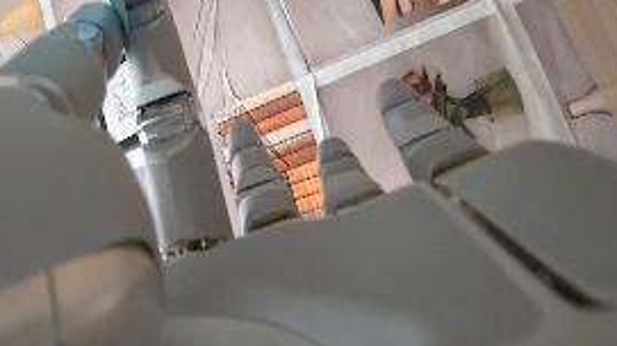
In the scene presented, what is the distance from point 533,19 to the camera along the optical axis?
0.529 metres

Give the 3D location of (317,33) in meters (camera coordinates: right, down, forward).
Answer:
(0.008, -0.141, 0.560)

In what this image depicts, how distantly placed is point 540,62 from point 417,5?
0.386 ft

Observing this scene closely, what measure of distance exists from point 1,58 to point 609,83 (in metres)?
0.695

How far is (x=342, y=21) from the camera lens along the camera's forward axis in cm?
55.6

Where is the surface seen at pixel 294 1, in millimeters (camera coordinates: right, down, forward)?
(-16, -177, 564)

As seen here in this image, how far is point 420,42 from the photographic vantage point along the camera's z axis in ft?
1.785

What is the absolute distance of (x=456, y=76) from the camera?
0.540 metres

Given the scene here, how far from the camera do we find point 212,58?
579mm

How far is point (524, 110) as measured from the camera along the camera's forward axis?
0.532 meters

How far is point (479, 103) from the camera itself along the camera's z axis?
0.537m

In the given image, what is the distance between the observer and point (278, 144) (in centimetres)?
56.8

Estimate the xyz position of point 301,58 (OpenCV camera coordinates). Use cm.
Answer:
(-1.0, -11.7, 56.3)

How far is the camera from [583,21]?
0.480 meters

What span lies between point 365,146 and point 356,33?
0.111 meters
